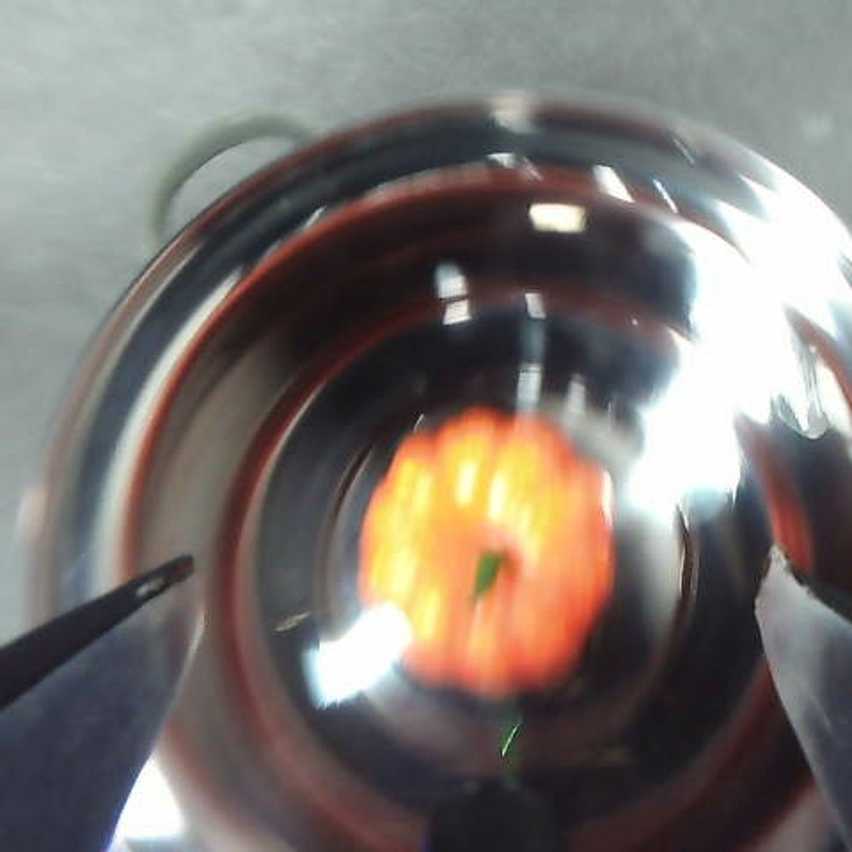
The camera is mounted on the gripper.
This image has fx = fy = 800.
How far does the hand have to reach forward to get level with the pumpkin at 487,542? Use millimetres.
About 84mm
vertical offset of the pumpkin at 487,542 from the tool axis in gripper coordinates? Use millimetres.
Down: 41mm
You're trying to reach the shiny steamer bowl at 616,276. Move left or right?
Right
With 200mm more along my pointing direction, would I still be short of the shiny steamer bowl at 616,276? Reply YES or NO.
NO
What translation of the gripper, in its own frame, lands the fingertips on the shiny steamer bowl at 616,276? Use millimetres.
Right: 44mm; up: 23mm; forward: 144mm
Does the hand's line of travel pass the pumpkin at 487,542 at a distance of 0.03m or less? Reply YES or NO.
NO
